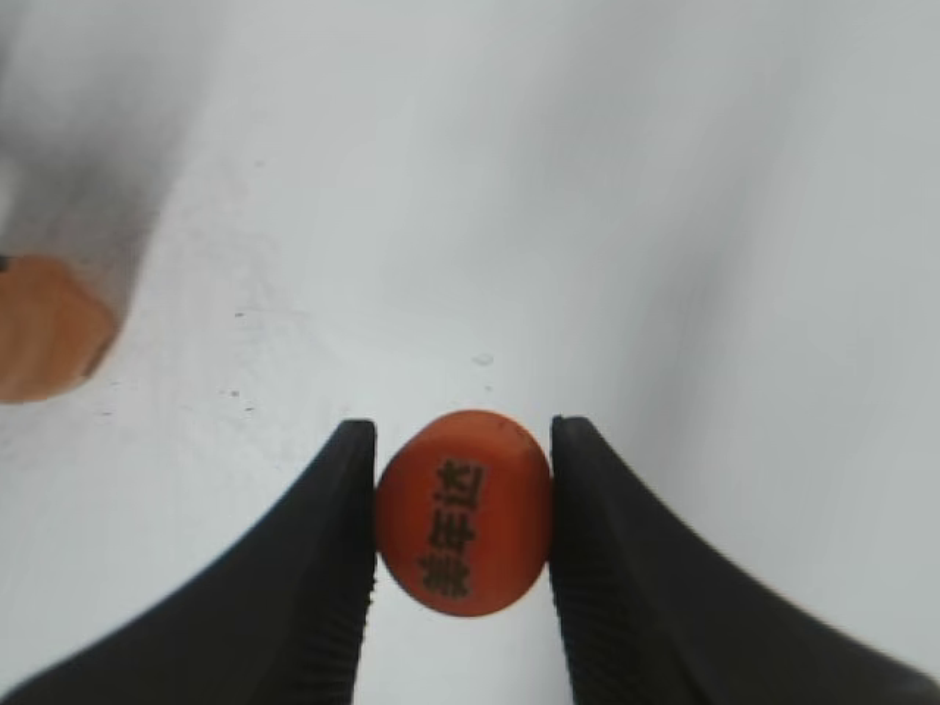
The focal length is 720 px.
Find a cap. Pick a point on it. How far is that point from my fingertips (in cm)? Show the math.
Where the fingertips would meet: pixel (466, 476), depth ≈ 12.1 cm
Cap: pixel (463, 510), depth ≈ 10.9 cm
Ahead = object depth − fingertip depth = 10.9 − 12.1 = -1.2 cm
Right of the fingertips ≈ 0.0 cm
Down from the fingertips ≈ 0.3 cm
Total distance = √(ahead² + right² + down²) = √((-1.2)² + 0.0² + 0.3²) = 1.2 cm
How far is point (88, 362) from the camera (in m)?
0.297
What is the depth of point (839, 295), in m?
0.324
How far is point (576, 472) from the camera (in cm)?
9.8
